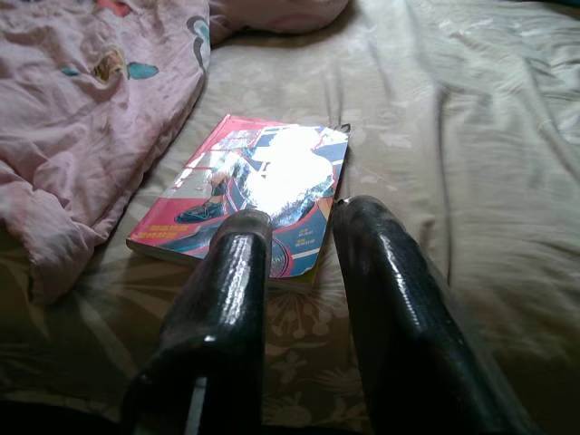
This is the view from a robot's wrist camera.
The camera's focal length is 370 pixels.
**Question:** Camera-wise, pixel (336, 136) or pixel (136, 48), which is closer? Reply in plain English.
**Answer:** Pixel (336, 136), it seems.

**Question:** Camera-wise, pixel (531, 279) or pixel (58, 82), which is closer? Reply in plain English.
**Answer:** Pixel (531, 279), it seems.

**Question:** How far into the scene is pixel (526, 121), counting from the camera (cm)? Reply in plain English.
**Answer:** It's roughly 43.2 centimeters from the lens.

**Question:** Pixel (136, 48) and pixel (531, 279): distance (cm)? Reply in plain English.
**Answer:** It comes to 51.7 centimeters.

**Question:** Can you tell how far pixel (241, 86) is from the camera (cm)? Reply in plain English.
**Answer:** Estimated at 48.9 centimeters.

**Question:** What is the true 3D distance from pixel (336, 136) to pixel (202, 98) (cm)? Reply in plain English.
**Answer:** It comes to 18.8 centimeters.

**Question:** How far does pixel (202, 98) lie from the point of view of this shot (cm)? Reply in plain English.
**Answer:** It's 45.6 centimeters away.

